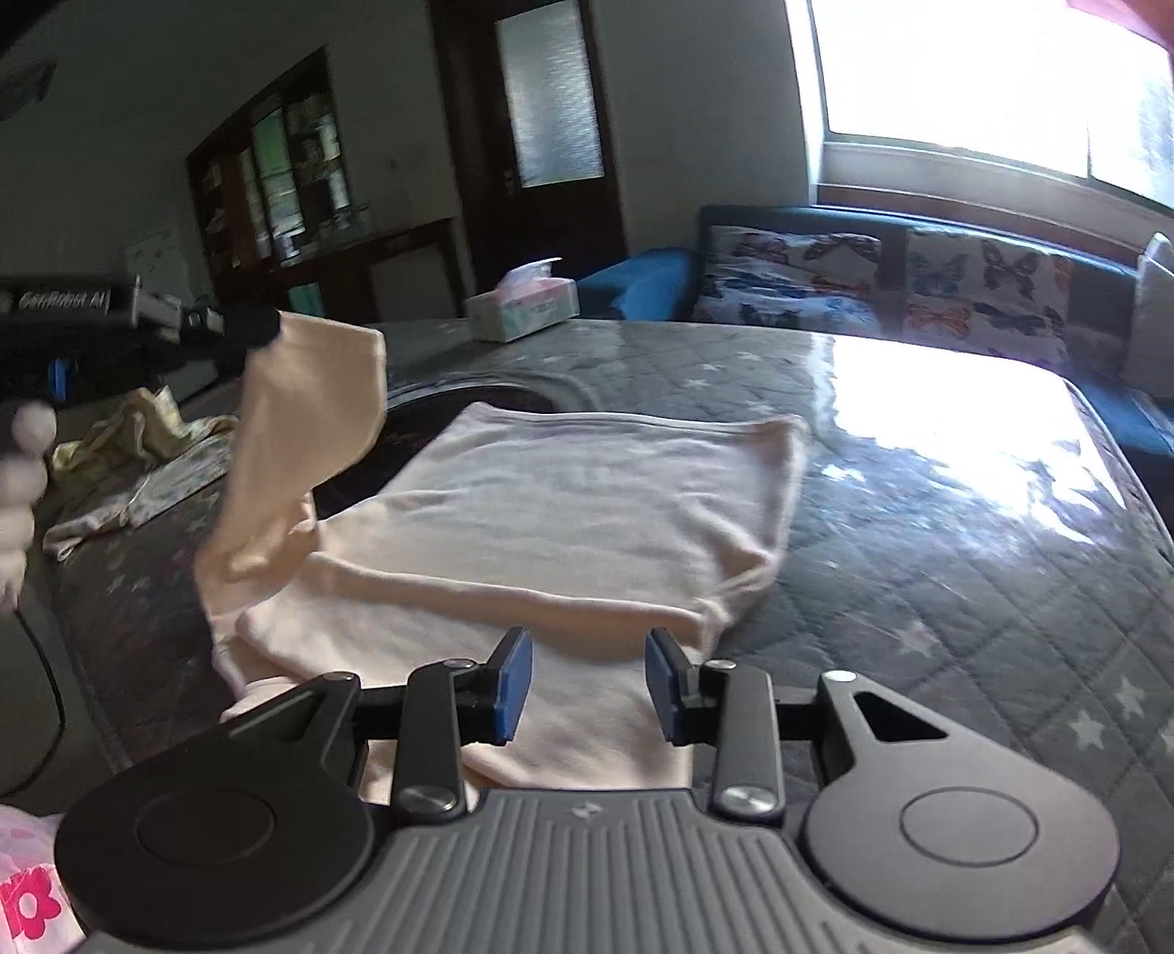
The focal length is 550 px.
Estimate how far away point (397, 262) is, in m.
2.677
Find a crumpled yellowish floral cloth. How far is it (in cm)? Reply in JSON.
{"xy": [140, 456], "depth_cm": 50.0}
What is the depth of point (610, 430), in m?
0.420
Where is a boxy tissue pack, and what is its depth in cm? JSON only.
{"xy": [523, 301], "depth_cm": 65.0}
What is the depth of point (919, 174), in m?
1.763
